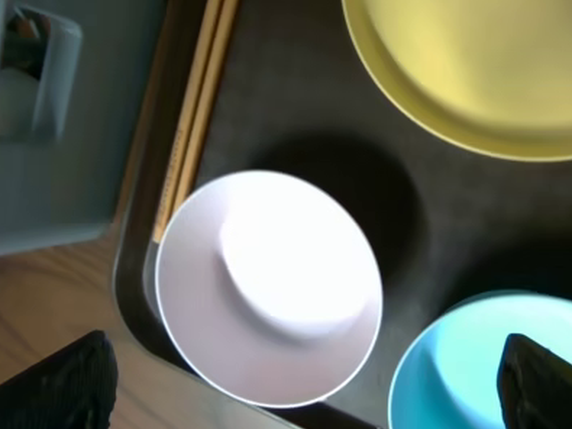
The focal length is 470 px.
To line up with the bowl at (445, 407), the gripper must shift right.
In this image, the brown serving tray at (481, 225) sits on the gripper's right.
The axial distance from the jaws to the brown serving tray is 0.144 m.
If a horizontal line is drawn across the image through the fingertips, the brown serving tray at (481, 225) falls above it.
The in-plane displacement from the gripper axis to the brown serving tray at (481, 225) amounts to 0.092 m right and 0.040 m down.
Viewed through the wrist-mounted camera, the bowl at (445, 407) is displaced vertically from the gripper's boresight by 0.132 m down.
